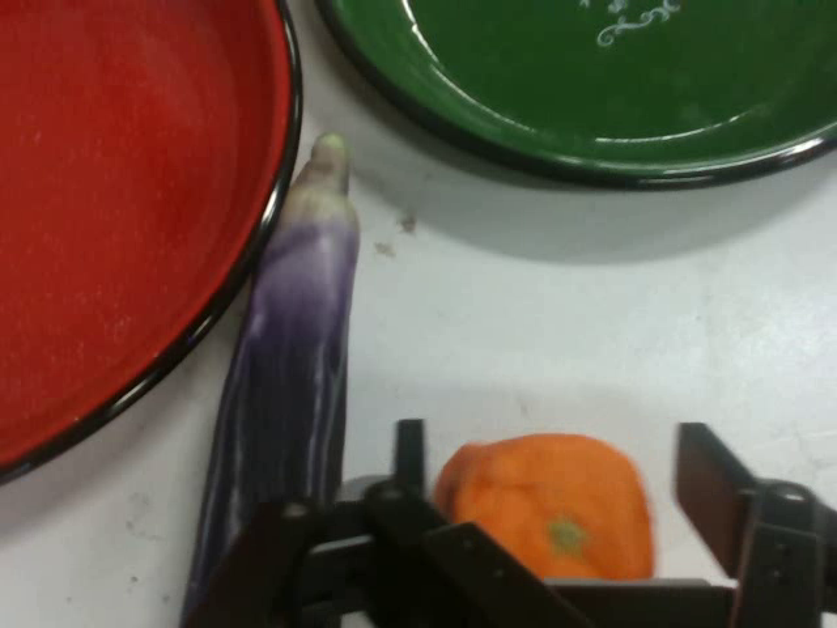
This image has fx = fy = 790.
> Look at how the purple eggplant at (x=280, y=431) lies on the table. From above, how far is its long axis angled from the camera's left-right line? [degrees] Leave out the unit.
86
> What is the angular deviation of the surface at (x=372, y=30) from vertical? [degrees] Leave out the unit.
34
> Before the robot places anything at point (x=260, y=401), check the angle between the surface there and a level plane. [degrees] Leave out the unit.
3
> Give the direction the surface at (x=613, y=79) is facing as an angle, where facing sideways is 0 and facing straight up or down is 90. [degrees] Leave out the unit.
90
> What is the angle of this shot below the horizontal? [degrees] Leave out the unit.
70
